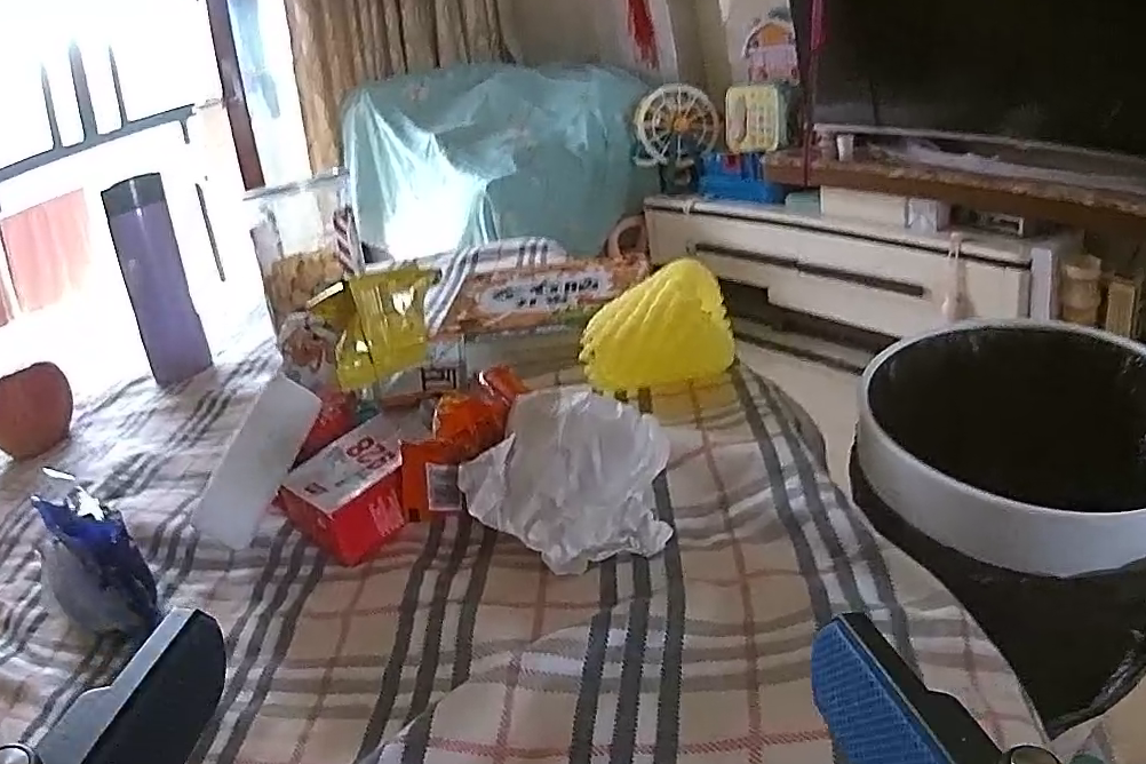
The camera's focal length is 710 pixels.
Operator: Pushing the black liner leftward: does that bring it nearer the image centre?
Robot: yes
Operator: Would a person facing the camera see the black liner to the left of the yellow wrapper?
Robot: yes
